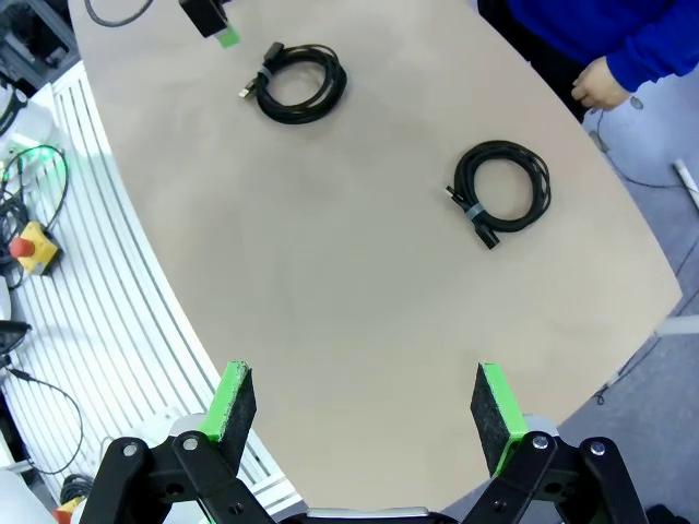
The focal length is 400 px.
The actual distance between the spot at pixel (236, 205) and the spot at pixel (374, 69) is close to 267 mm.
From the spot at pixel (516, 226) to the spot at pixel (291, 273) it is 276 mm.
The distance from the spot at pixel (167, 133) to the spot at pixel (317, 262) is 290 mm.
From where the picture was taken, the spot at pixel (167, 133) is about 497 mm away.
